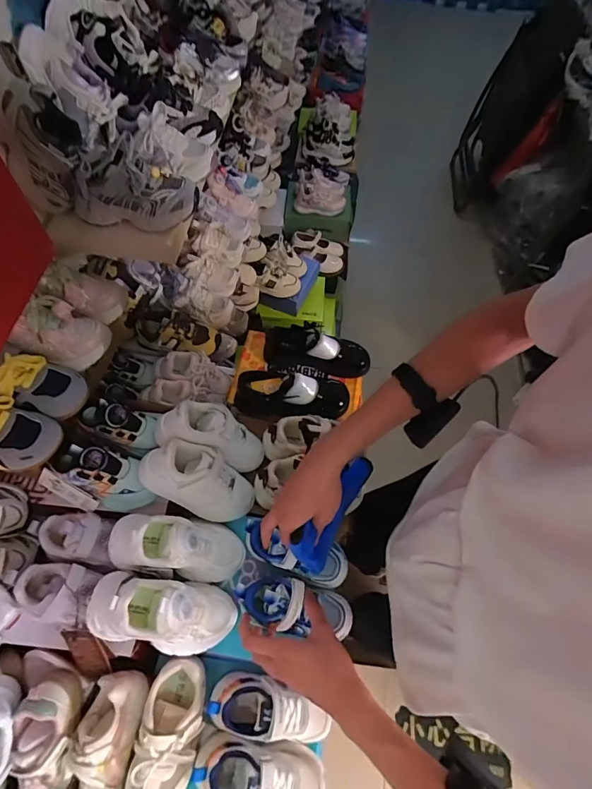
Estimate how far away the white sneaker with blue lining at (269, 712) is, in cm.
56.0
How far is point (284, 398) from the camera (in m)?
0.732
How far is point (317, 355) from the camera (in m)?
0.792
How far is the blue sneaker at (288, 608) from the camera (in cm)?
59.0
